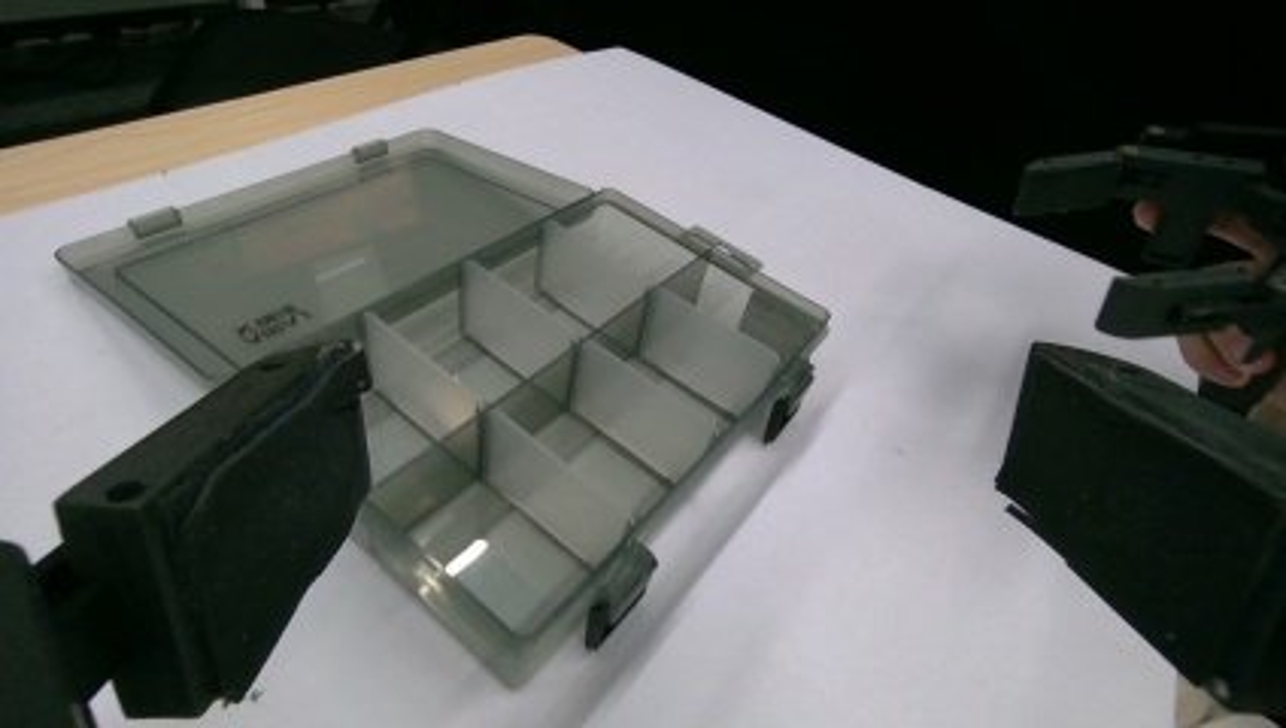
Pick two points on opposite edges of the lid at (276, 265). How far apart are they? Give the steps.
Actual size ≈ 20.1 cm
Edges: (128, 314), (552, 176)
Size in the image = √((552 - 128)² + (314 - 176)²) = 446 px
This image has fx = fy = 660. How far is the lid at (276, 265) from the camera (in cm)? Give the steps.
Depth = focal length · actual size / size in the image = 660 · 20.1 / 446 = 29.7 cm
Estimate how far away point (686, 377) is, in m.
0.30
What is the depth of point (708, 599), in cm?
22.8
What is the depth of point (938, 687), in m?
0.22
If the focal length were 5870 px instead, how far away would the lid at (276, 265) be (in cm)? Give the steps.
Depth = focal length · actual size / size in the image = 5870 · 20.1 / 446 = 264.5 cm
